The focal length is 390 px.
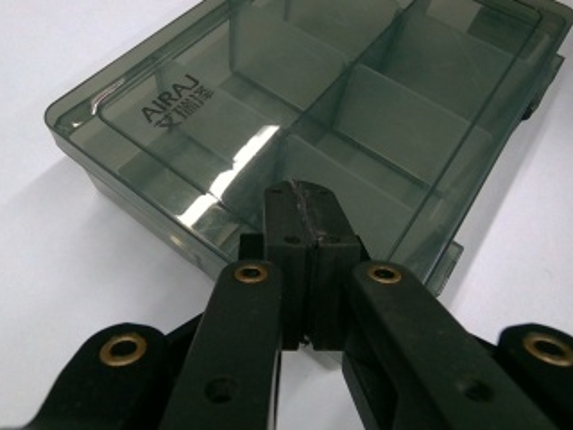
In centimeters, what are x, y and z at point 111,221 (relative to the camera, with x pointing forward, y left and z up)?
(16.2, 7.4, -0.3)

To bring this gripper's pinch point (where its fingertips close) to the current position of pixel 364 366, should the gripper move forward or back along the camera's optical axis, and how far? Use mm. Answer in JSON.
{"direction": "back", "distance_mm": 36}

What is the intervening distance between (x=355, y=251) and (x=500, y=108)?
0.11 meters

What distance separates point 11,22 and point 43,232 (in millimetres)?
142

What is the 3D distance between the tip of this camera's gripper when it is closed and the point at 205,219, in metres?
0.03

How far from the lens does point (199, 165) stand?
0.422 ft

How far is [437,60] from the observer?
0.19 meters

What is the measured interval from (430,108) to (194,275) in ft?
0.37

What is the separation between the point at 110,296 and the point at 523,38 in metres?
0.23

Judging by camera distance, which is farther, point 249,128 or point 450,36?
point 450,36

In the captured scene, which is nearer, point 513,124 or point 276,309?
point 276,309

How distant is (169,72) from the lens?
14.8 centimetres

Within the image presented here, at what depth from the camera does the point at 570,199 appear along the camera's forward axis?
0.19m

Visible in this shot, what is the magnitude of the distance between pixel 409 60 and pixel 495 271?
110 mm

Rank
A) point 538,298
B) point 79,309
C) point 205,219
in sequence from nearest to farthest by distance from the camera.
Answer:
point 205,219
point 79,309
point 538,298

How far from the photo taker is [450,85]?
19.6 cm

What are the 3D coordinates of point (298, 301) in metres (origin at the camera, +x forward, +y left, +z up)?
(0.085, -0.002, -0.019)

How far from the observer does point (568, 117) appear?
0.723ft

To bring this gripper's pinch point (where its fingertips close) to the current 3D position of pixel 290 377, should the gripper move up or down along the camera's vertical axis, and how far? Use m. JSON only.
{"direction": "down", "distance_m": 0.056}

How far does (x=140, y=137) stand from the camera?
0.13 metres

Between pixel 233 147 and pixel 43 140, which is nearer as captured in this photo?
pixel 233 147

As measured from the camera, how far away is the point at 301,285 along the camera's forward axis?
8.5cm

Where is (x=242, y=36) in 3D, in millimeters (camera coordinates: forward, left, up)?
(187, 21, 86)

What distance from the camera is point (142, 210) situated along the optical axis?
129mm

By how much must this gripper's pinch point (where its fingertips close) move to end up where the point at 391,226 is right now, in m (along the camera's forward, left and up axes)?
(0.013, -0.028, -0.002)

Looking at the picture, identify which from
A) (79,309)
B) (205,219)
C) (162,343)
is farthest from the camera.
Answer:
(79,309)

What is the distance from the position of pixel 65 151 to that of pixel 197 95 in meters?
0.05
